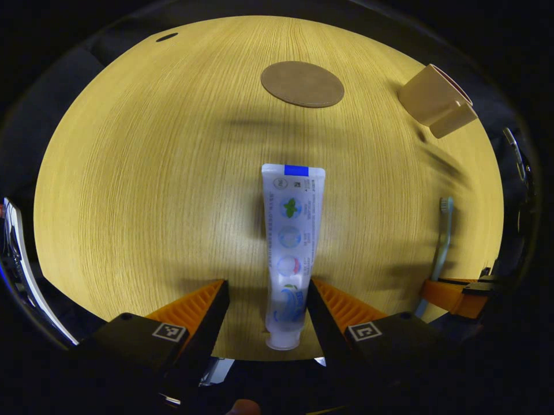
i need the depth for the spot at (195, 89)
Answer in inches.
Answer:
6.2 inches.
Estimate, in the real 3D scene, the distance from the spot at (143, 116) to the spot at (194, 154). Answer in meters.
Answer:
0.106 meters.
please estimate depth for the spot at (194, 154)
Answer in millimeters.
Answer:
153 millimeters.
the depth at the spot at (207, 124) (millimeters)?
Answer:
156 millimeters.
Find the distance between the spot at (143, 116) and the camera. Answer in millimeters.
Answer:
152 millimeters.
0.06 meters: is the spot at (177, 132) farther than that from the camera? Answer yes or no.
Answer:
Yes.
